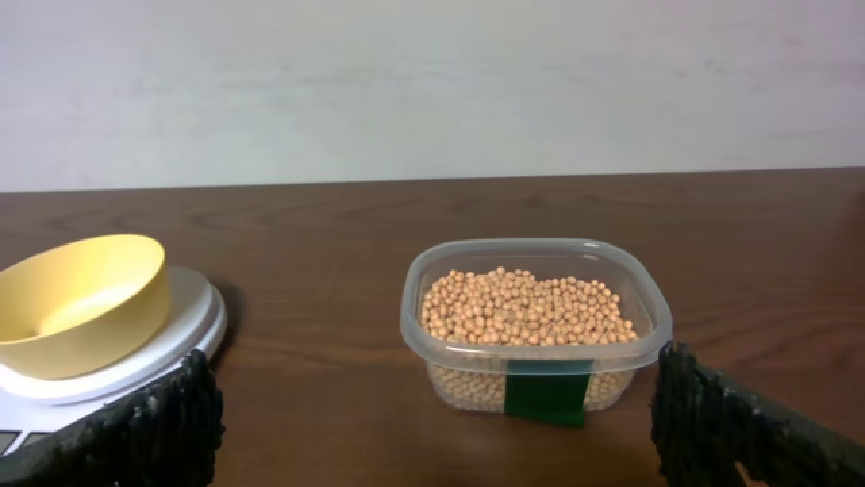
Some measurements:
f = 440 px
**Looking at the gripper, is the white scale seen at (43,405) off to its left or its right?**
Left.

**Estimate how much forward motion is left before the fingertips come level with the pale-yellow bowl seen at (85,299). Use centimeters.**
21.2 centimetres.

**In gripper-forward terms, how far away is the white scale from the tips? Use centimeters.**
13.2 centimetres.

**What is the lateral distance, with direction, from the gripper tips to the pale-yellow bowl? Use centimeters.**
Left 26.5 centimetres.

**Please report the up or down distance, in the wrist camera image, between the gripper's pointing line and the white scale. Use centimeters.**
Down 13.5 centimetres.

